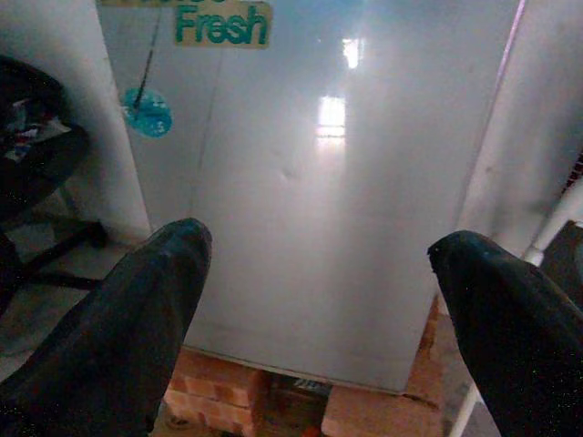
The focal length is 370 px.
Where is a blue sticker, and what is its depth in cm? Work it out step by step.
Position in the image: (150, 118)
Edge pixels: (147, 89), (147, 136)
Span in the image = 136 - 89 = 47 px
Real span: about 6.0 cm
Depth = focal length * real span / span in the image = 370 * 6.0 / 47 = 47.2 cm
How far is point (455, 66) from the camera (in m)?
0.351
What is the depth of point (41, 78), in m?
0.993
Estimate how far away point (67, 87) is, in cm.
105.9
